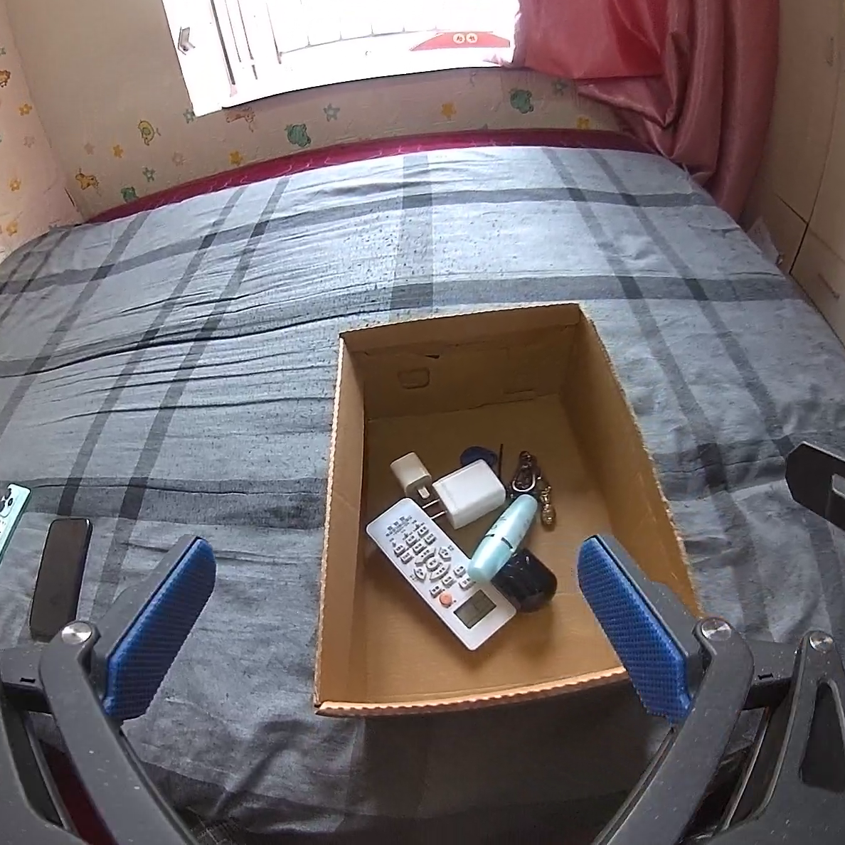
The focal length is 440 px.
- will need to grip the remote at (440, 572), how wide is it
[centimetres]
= 4.8
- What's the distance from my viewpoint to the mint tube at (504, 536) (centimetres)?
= 31.3
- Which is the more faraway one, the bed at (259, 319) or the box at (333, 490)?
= bed
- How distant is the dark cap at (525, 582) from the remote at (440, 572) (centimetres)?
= 6.6
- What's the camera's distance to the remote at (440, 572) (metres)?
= 0.318
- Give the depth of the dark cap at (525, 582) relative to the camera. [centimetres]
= 28.7
